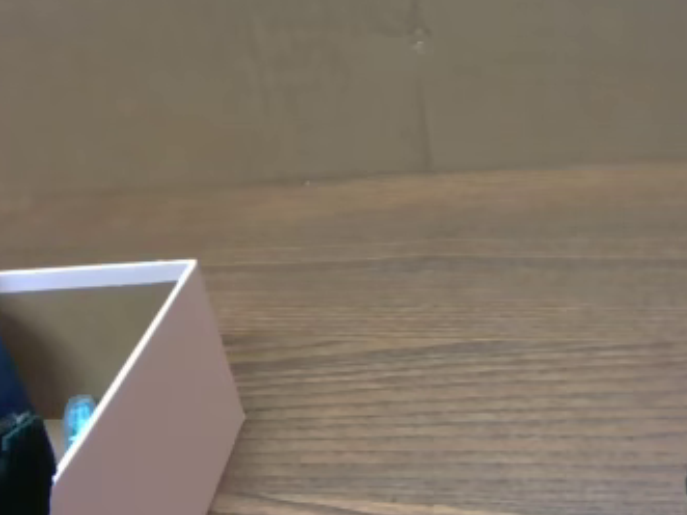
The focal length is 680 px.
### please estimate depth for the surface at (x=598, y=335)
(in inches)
15.6 inches

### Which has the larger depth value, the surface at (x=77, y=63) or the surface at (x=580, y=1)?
the surface at (x=77, y=63)

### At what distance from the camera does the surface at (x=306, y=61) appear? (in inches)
23.7 inches

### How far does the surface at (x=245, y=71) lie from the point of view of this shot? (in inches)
24.4 inches

